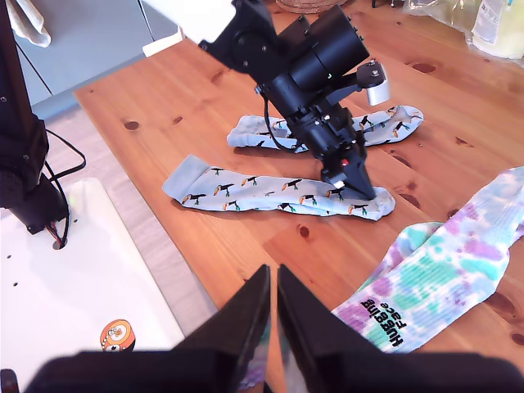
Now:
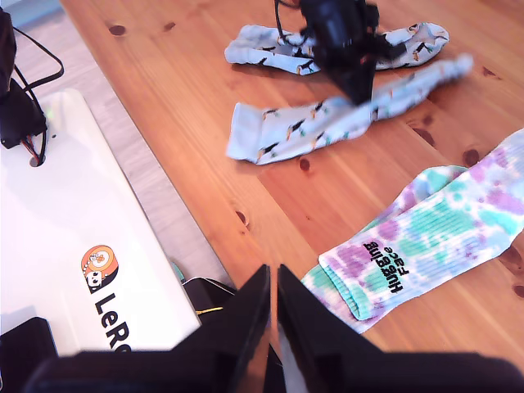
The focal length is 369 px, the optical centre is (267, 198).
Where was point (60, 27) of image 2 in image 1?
[73, 122]
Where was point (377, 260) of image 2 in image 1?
[376, 316]
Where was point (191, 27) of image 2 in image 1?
[197, 119]
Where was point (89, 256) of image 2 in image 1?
[108, 331]
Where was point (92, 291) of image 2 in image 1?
hidden
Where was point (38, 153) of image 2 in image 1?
[60, 237]
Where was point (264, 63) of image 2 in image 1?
[262, 145]
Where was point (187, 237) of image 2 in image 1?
[194, 313]
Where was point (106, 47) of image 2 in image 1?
[122, 141]
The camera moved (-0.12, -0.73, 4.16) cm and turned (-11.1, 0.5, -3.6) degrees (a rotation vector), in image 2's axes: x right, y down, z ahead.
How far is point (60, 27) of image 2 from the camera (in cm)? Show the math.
Same point in image 1: (73, 122)
Lens distortion: small
Corrected for the turn = (73, 122) rotated by (11.1, -0.5, 3.6) degrees = (64, 29)
Shift in x = 64 - 60 = 4 px, too small to triangulate
Depth by eye ≈ 181.9 cm
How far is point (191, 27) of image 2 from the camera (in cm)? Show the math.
Same point in image 1: (197, 119)
Lens distortion: small
Corrected for the turn = (197, 119) rotated by (11.1, -0.5, 3.6) degrees = (197, 35)
Shift in y = 35 - 27 = 8 px, too small to triangulate
Depth by eye ≈ 57.2 cm
